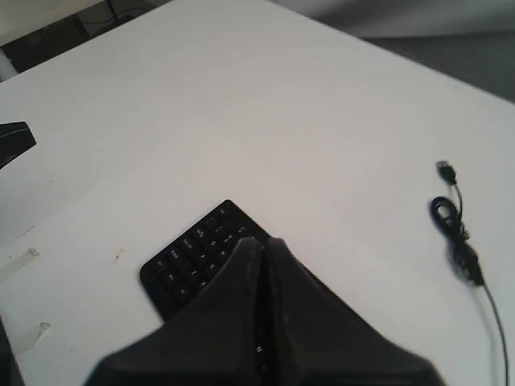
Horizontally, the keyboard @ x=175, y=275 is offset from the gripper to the left.
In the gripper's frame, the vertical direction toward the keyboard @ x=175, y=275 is down.
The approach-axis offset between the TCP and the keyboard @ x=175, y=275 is 11.3 inches.
